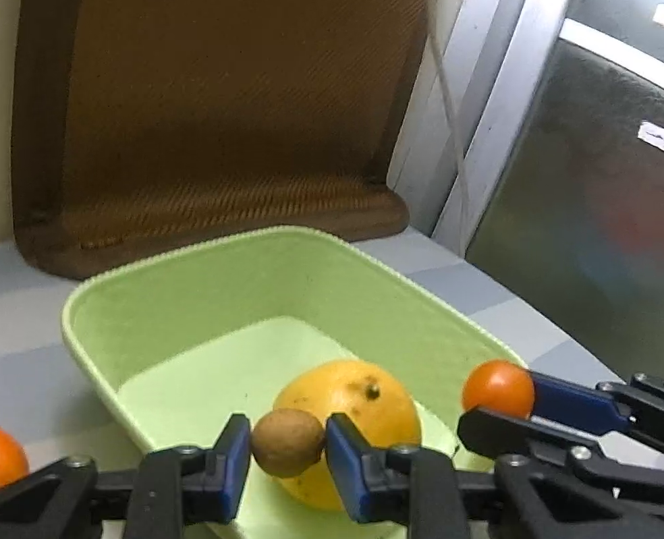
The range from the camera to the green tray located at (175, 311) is 25.5cm.
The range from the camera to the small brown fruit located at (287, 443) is 13.5cm.
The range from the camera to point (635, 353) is 47.0cm.
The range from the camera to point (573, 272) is 50.6cm.
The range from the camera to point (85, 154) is 31.6cm.
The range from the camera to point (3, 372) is 22.3cm.
